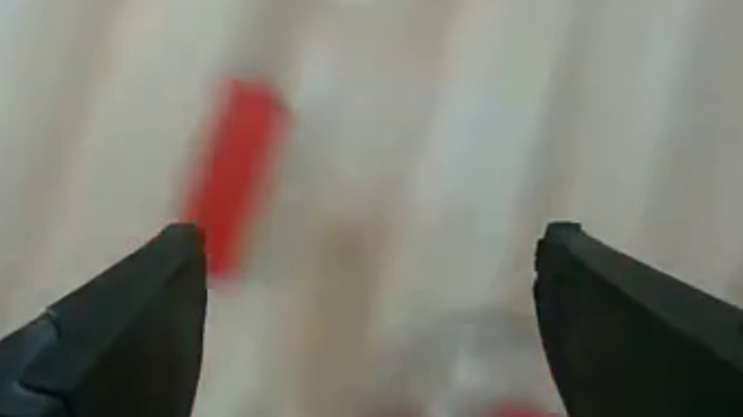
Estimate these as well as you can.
Should a planner that only sees the right half of the picture be able to grasp the small solid red rectangular block @ (250,122)?
=> No
If the image were mistakenly rotated a full 360 degrees, which side of centre would the small solid red rectangular block @ (250,122) land on, left or right?
=> Left
